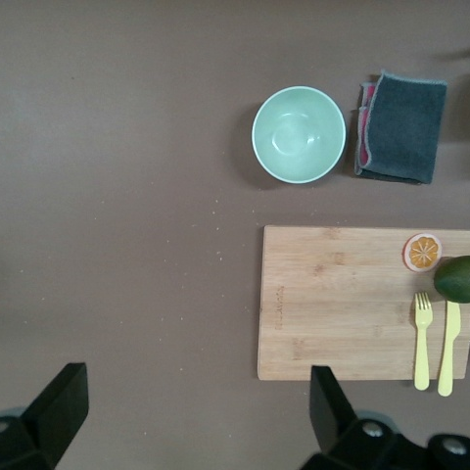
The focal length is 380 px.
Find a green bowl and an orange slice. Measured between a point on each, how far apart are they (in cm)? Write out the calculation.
Green bowl: at (298, 132), depth: about 52.0 cm
Orange slice: at (424, 249), depth: about 55.2 cm
Gap in the image plane: about 25.0 cm
Depth gap = 55.2 - 52.0 = 3.2 cm
Straight-line distance = sqrt(gap in the image plane^2 + depth gap^2) = sqrt(25.0^2 + 3.2^2) = 25.2 cm
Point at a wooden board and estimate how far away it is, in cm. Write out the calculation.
Pixel: (339, 286)
Edge pixels: (370, 379), (373, 228)
Span in the image = sqrt((373 - 370)^2 + (379 - 228)^2) = 151 px
Physical span: about 23.9 cm
Distance from the camera = focal length * physical span / span in the image = 380 * 23.9 / 151 = 60.1 cm
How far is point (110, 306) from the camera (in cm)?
56.4
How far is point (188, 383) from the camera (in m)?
0.592
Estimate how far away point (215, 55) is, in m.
0.509
